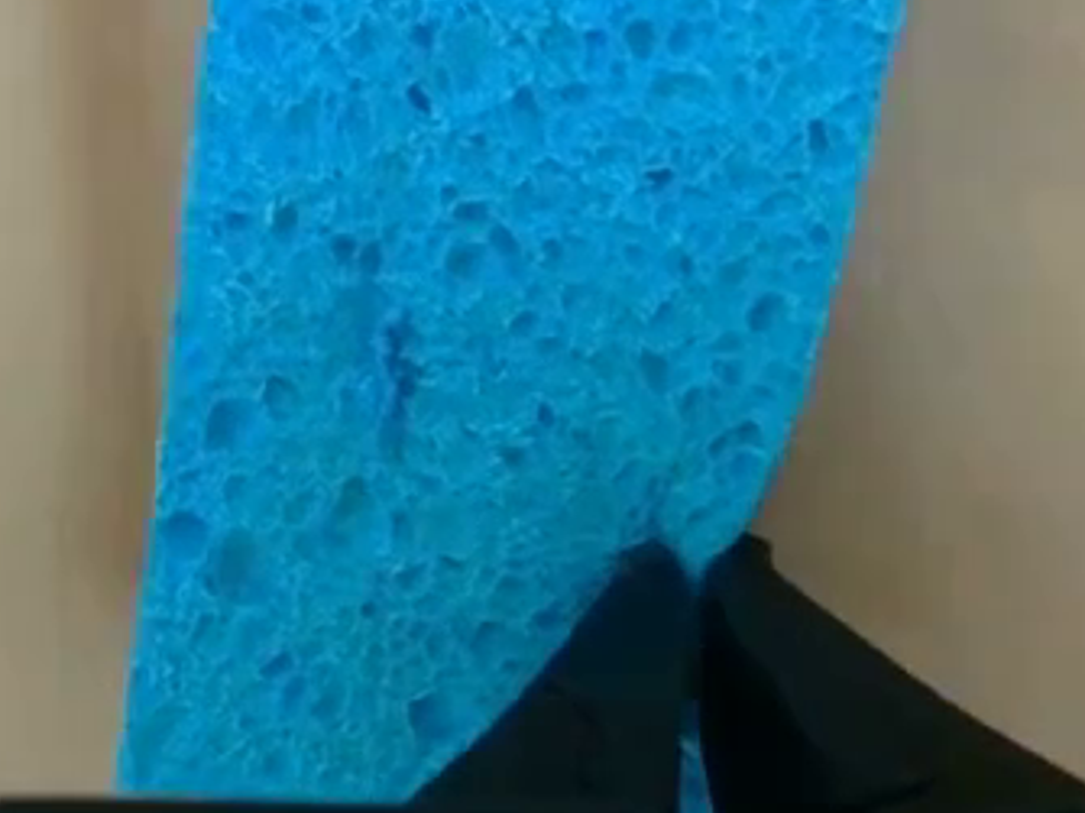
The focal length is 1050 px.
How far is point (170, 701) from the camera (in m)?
0.101
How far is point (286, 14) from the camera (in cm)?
9.1
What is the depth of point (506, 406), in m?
0.098
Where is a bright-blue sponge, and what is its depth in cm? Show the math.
Pixel: (558, 11)
Edge pixels: (181, 265), (818, 338)
Size in the image = sqrt((818 - 181)**2 + (338 - 265)**2) = 641 px
Actual size ~ 6.0 cm
Depth = focal length * actual size / size in the image = 1050 * 6.0 / 641 = 9.8 cm
